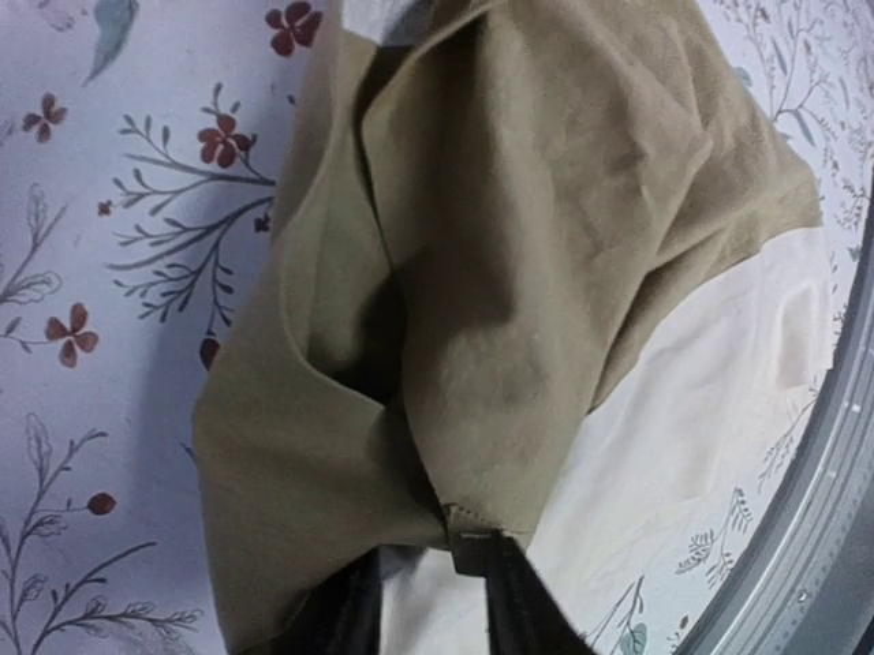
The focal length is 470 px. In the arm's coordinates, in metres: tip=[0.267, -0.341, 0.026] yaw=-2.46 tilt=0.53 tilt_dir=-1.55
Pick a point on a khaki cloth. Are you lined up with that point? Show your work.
Khaki cloth: at (508, 190)
Going straight down, the gripper lands at: (431, 551)
Gap right in the image: about 0.019 m
Gap up in the image: about 0.080 m
Image right, in the arm's axes = (cos(yaw), sin(yaw)) = (cos(-2.46), sin(-2.46)) = (-0.777, -0.630)
Image up, in the arm's axes = (-sin(yaw), cos(yaw)) = (0.630, -0.777)
Move = gap right * image right + gap up * image up = 0.019 * (-0.777, -0.630) + 0.080 * (0.630, -0.777) = (0.036, -0.074) m
Target = tip + move = (0.267, -0.341) + (0.036, -0.074) = (0.303, -0.415) m
Length of the move = sqrt(0.036^2 + (-0.074)^2) = 0.082 m
Lined up (within 0.02 m)? 0.082 >= 0.02, so no
